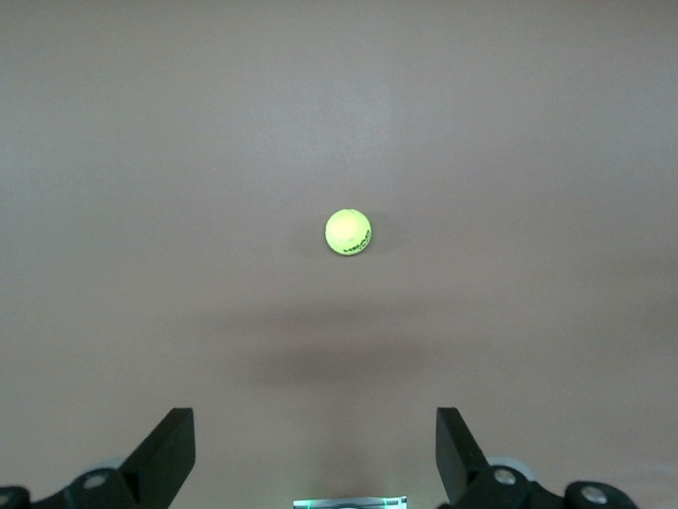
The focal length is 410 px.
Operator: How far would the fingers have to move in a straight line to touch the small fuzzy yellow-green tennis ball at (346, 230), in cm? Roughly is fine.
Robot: about 43 centimetres
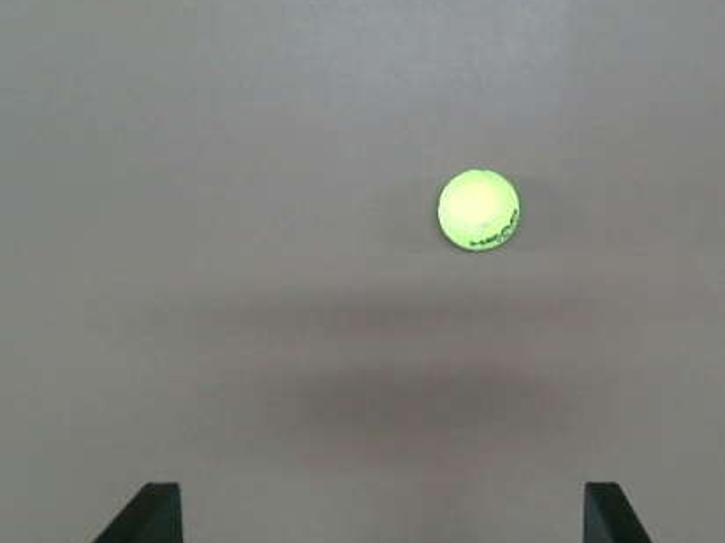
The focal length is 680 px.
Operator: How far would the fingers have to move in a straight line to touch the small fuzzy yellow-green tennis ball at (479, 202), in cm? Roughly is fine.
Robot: about 40 centimetres
